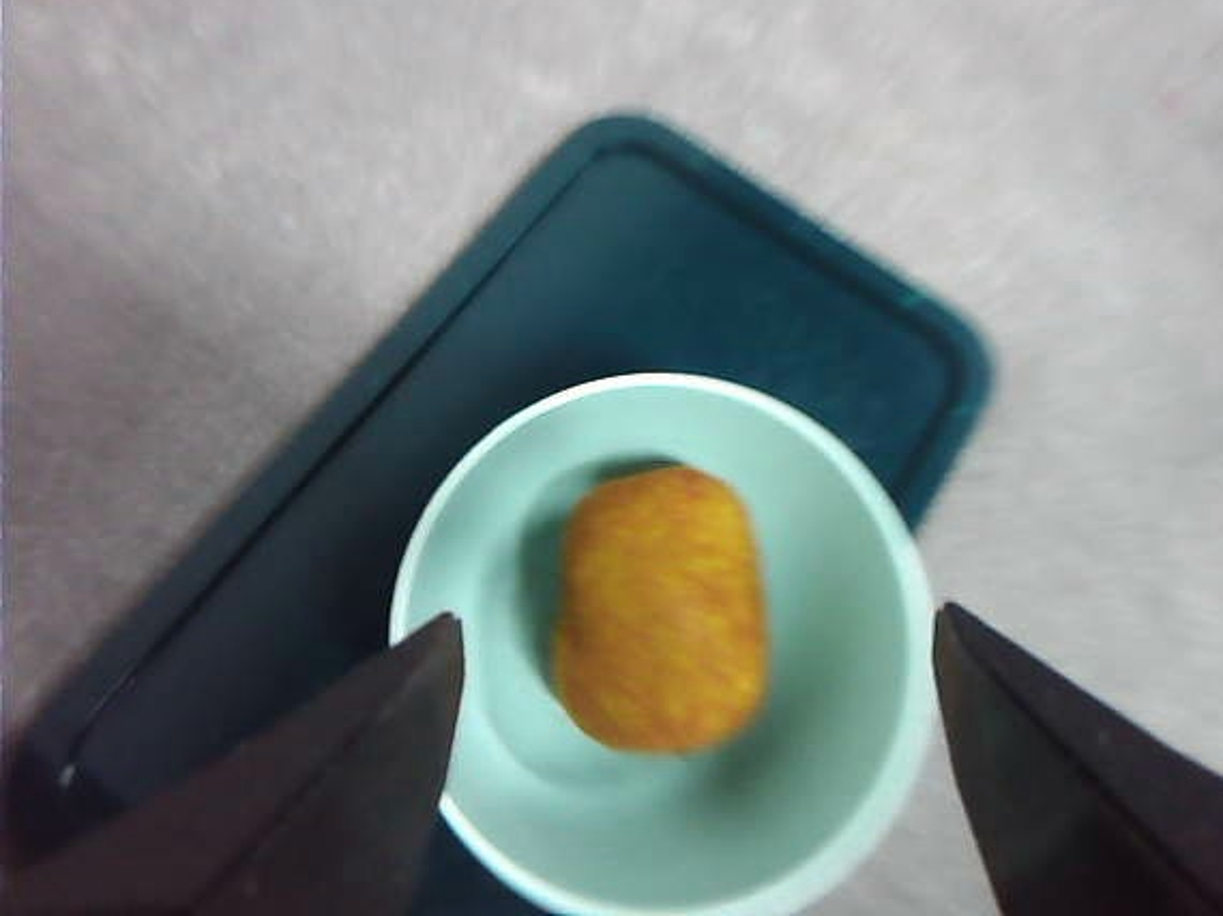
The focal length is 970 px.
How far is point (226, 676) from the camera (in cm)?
25.4
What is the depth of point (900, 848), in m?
0.269
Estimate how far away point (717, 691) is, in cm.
23.1
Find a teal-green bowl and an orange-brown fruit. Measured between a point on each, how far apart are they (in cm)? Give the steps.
Teal-green bowl: at (850, 743), depth ≈ 23.1 cm
Orange-brown fruit: at (659, 610), depth ≈ 23.1 cm
Offset in the image plane ≈ 5.5 cm
Depth offset = 23.1 - 23.1 = 0.0 cm
Distance = √(offset in the image plane² + depth offset²) = √(5.5² + 0.0²) = 5.5 cm
